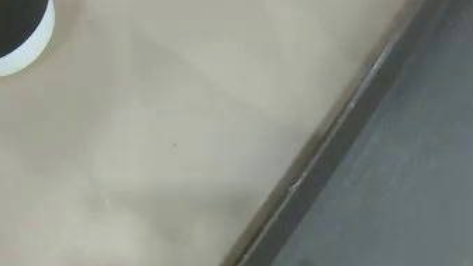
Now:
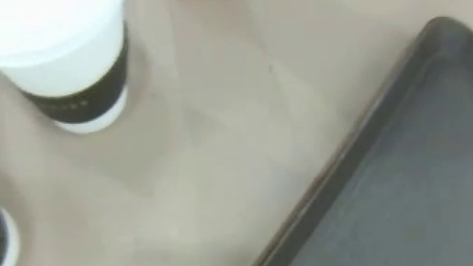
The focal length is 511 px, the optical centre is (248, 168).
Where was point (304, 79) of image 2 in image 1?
[296, 2]
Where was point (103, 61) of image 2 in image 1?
out of view
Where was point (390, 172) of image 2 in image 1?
[409, 128]
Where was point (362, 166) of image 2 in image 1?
[373, 120]
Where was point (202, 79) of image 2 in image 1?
[157, 0]
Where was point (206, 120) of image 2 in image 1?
[162, 55]
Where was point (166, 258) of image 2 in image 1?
[107, 245]
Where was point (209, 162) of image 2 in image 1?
[165, 112]
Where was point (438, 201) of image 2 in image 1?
[468, 168]
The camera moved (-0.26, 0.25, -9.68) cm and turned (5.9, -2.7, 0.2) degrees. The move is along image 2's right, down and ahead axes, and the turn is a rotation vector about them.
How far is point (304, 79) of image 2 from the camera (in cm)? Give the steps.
Same point in image 1: (296, 2)
Lens distortion: too large to triangulate
Depth ≈ 37.7 cm
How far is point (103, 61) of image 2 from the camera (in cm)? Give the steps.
Same point in image 1: out of view, so can't triangulate
Depth ≈ 24.9 cm
